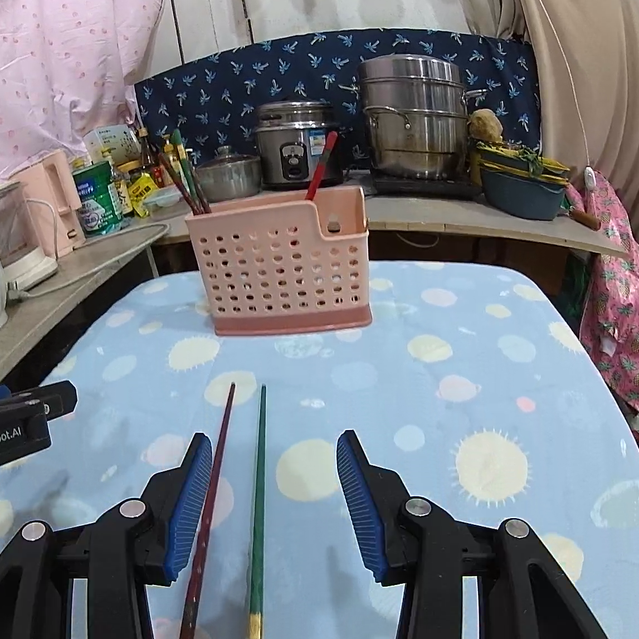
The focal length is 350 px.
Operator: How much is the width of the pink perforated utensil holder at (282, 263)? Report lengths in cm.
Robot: 18.0 cm
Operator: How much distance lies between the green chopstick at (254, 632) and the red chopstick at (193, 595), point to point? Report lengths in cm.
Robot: 4.7 cm
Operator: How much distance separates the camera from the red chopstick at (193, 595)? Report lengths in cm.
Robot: 17.4 cm
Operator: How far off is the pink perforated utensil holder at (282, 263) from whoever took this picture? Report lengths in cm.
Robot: 34.2 cm
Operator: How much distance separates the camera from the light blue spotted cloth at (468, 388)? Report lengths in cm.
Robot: 27.6 cm
